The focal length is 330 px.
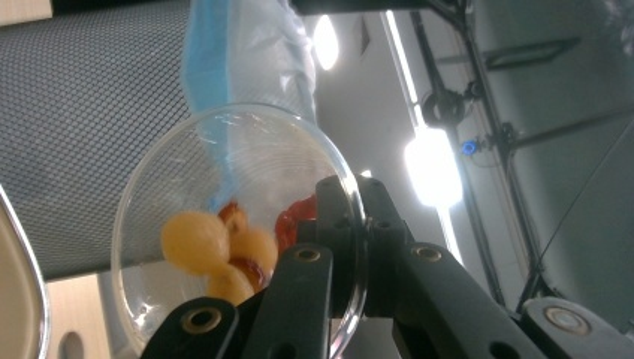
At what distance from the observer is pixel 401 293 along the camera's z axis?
0.239ft

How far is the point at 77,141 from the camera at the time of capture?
18.8cm

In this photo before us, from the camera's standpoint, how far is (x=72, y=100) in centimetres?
18.7

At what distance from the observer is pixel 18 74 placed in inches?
7.22

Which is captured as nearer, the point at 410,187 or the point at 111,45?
the point at 111,45

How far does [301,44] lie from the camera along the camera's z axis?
0.656 ft

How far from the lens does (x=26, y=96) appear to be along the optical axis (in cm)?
18.2

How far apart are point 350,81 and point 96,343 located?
10.580 ft

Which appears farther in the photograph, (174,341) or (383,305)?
(383,305)

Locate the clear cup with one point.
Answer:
[225,157]

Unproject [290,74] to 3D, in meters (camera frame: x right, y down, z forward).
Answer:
(-0.015, -0.063, 0.191)

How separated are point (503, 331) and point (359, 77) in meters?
3.433

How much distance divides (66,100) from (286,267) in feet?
0.633

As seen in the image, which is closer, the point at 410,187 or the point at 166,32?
the point at 166,32

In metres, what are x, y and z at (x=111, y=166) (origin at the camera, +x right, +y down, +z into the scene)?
(-0.122, -0.008, 0.193)

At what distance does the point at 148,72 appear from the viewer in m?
0.194

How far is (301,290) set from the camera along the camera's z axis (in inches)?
2.39

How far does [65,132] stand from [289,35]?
0.142 meters
